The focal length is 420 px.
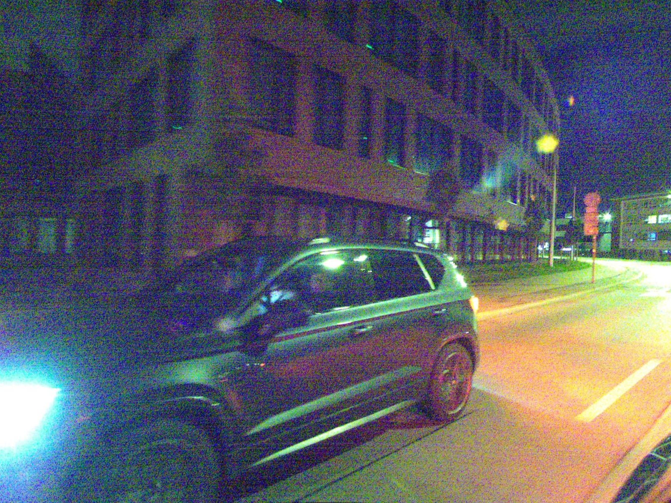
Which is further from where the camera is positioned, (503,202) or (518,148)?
(518,148)

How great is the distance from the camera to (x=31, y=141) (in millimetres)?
46279

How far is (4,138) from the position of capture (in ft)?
140

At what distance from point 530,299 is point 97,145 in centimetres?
2294

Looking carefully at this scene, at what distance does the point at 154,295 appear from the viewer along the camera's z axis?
11.0ft

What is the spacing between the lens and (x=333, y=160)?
15982mm

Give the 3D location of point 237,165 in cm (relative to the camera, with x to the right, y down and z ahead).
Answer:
(-252, -211, 1058)

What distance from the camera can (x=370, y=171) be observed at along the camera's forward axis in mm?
17558

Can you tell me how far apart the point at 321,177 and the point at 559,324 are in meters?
9.57

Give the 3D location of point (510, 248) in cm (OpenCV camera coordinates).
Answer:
(1536, -25, 3695)

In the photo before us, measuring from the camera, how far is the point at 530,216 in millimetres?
27260

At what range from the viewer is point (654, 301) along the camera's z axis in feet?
42.0

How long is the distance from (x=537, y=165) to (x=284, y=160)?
94.9 feet

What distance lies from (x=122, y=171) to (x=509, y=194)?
24839 mm

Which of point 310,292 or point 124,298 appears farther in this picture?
point 310,292

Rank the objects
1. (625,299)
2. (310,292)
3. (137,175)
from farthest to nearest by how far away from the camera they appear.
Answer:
(137,175)
(625,299)
(310,292)

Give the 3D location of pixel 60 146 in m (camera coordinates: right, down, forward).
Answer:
(-36.60, -13.41, 54.47)

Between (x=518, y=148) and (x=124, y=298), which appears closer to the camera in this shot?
(x=124, y=298)

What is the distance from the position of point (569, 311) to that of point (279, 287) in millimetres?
9083

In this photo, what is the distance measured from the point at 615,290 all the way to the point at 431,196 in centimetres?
762

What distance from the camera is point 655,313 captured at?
1025cm

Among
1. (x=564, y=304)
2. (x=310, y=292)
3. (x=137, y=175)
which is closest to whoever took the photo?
(x=310, y=292)

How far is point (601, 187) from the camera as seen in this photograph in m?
18.1
